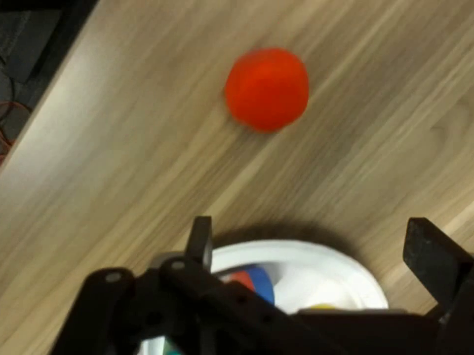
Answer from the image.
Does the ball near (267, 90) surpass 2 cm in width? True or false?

True.

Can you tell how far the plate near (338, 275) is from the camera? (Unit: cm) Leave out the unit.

26.9

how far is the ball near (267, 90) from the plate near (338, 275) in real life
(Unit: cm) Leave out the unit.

15.9

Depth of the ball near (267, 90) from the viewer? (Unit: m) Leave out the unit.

0.177

